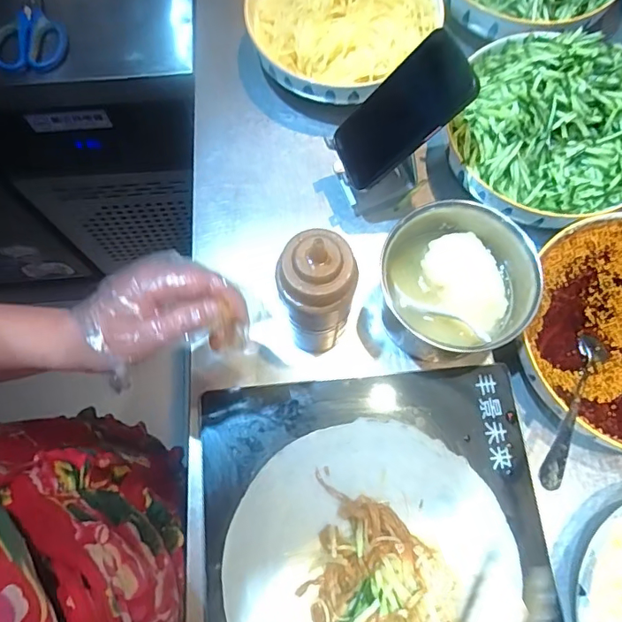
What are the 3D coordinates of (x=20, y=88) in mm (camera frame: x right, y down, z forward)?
(-360, -276, 630)

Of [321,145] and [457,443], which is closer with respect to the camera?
[457,443]

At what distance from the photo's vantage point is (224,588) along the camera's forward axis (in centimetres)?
43.2

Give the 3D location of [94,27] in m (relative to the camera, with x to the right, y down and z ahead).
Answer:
(-0.276, -0.362, 0.649)

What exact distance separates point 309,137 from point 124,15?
0.979 ft

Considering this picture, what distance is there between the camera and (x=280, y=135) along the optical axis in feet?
2.01

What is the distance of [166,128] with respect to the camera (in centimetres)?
73.0

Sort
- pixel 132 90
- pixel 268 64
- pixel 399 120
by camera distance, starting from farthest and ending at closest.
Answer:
pixel 132 90 → pixel 268 64 → pixel 399 120

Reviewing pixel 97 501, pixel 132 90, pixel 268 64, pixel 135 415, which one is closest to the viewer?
pixel 97 501

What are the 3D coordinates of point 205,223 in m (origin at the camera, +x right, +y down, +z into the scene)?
(-0.119, -0.098, 0.572)

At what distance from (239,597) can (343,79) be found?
51.9cm

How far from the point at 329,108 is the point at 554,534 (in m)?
0.50

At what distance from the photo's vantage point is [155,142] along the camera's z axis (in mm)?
762

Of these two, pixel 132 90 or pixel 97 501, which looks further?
pixel 132 90

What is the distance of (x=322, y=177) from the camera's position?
1.914ft

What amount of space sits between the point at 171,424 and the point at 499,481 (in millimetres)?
458

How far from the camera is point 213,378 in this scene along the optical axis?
0.53 meters

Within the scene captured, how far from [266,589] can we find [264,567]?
0.02 metres

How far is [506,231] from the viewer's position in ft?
1.56

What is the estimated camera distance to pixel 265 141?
610 mm

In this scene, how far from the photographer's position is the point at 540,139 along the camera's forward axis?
51.0 centimetres

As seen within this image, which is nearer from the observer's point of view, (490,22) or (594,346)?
(594,346)

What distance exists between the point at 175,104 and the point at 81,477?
48.8 centimetres
